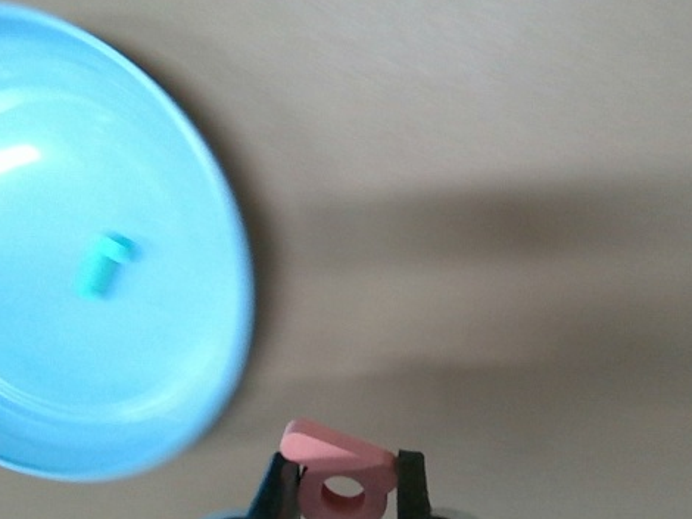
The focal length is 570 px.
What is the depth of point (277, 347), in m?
0.249
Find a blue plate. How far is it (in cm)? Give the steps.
Pixel: (80, 270)
Edge pixels: (79, 30), (79, 479)
Apparent span = 479 - 30 = 449 px
Real span ≈ 18.8 cm
Distance from the camera = focal length × real span / apparent span = 570 × 18.8 / 449 = 23.9 cm
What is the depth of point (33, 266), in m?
0.252
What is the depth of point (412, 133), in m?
0.217
